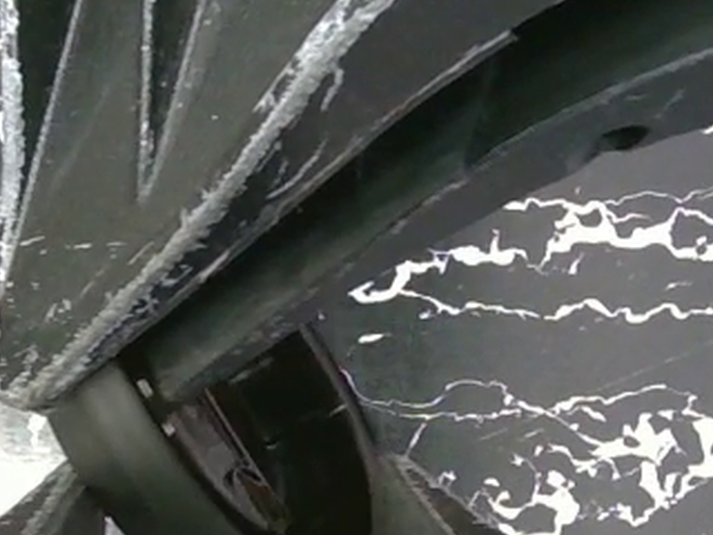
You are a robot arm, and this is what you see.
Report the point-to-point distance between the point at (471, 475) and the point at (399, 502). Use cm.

About 28.0 cm

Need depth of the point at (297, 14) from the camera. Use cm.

About 9.1 cm

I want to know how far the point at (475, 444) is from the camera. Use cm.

About 39.9 cm

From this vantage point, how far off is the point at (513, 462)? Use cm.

About 40.2 cm

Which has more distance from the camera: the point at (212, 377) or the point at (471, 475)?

The point at (471, 475)

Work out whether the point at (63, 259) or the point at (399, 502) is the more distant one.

The point at (399, 502)

